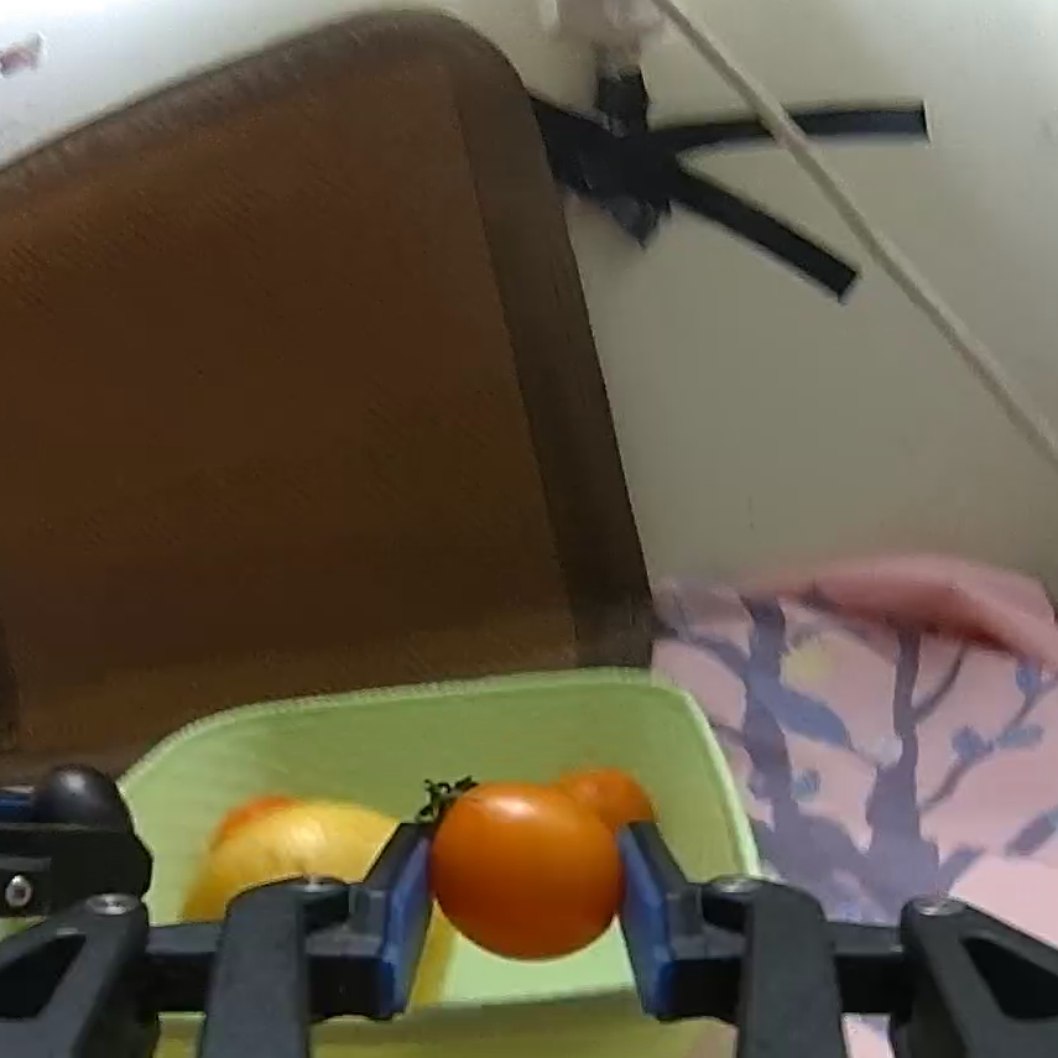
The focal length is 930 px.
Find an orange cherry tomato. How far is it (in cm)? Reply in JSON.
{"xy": [524, 869], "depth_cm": 13.0}
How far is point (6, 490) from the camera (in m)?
0.453
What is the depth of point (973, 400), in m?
0.407
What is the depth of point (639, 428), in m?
0.427
